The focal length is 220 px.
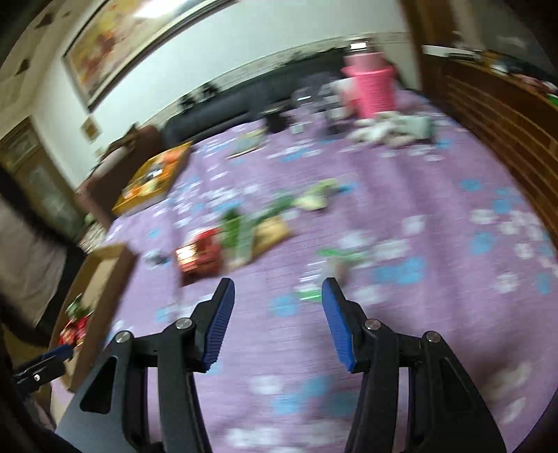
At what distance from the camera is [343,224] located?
22.0cm

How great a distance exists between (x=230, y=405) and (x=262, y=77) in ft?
5.296

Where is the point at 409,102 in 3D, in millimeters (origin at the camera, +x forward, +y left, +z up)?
(358, -303, 290)

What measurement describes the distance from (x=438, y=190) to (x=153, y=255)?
0.398m

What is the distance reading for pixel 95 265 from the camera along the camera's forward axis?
0.381 meters

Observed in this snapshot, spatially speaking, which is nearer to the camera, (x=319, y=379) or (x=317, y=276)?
(x=319, y=379)

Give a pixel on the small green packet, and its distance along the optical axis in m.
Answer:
(335,258), 0.196 m

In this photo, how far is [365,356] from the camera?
61mm

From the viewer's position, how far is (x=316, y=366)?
0.135 metres

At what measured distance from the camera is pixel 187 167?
21.48 inches

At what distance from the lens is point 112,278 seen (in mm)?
274

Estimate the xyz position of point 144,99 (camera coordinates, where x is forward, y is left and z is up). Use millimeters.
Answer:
(1407, 1207, 1183)

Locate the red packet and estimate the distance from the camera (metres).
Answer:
[202, 254], 0.243 metres

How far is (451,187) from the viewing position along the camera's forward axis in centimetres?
17.8

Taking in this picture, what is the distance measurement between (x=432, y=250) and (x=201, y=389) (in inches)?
9.56

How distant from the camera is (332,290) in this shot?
0.330 feet

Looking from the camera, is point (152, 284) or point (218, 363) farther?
point (152, 284)

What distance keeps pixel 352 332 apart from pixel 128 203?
0.582m
